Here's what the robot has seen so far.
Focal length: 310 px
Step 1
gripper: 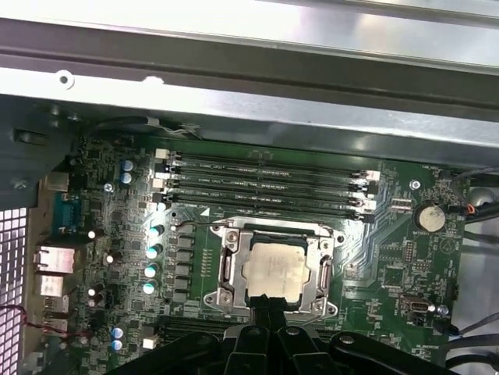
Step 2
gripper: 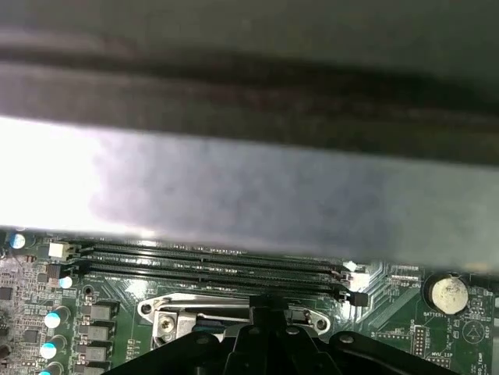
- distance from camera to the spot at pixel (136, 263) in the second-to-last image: 235 millimetres.
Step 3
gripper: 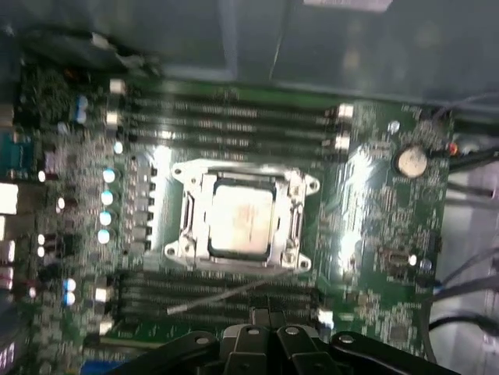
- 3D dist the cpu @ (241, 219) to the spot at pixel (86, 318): 135 millimetres.
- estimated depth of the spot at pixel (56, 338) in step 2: 160 millimetres.
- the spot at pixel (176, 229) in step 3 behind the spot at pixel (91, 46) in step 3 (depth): 45 millimetres.
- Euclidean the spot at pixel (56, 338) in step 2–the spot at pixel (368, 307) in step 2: 168 millimetres.
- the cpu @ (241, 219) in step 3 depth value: 211 millimetres.
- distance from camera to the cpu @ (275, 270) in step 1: 229 millimetres.
